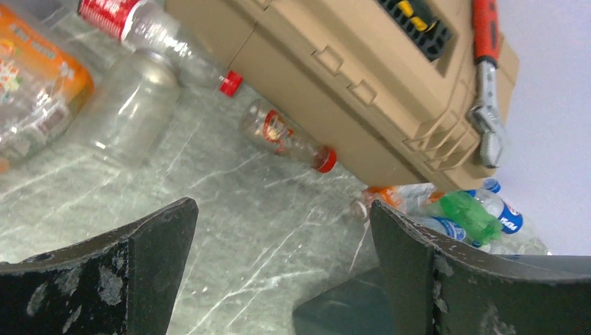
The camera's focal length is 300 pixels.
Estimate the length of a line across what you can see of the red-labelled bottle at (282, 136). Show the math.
True span ≈ 15.1 cm
Endpoints: (246, 112), (330, 170)
Span in the image = sqrt((330 - 246)^2 + (170 - 112)^2) = 102 px
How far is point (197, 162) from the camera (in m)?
0.39
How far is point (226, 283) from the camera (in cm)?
38.3
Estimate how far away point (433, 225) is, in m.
0.50
